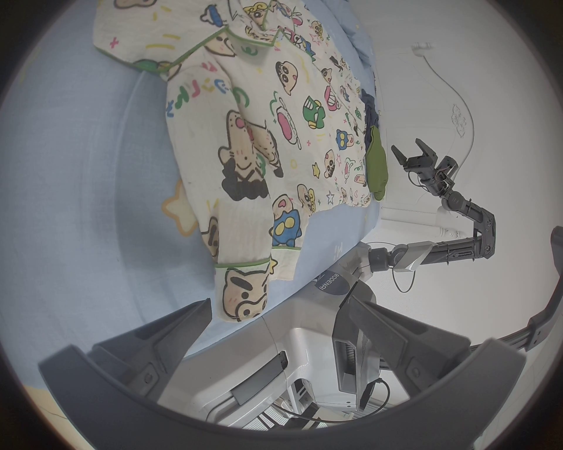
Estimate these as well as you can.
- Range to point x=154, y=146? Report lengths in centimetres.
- 7.1 centimetres
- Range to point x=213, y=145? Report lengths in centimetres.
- 8.1 centimetres
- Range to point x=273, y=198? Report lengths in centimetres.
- 14.6 centimetres
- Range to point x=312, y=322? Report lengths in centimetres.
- 18.7 centimetres
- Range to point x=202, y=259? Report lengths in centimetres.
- 10.6 centimetres
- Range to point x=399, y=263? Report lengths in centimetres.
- 40.8 centimetres
